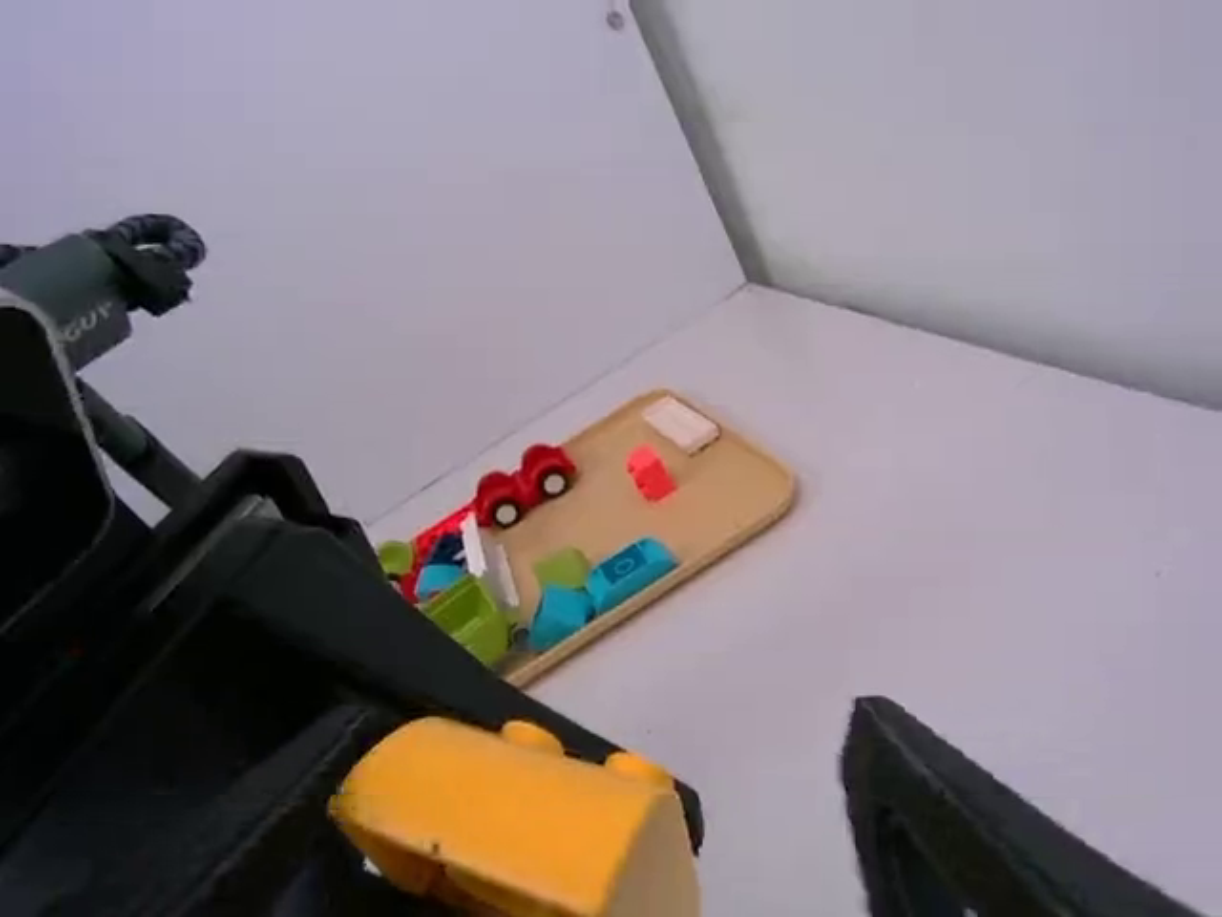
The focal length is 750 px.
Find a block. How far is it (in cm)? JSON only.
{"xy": [505, 812], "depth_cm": 7.7}
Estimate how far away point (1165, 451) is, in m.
0.394
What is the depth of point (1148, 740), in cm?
28.5
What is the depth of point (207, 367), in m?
0.709
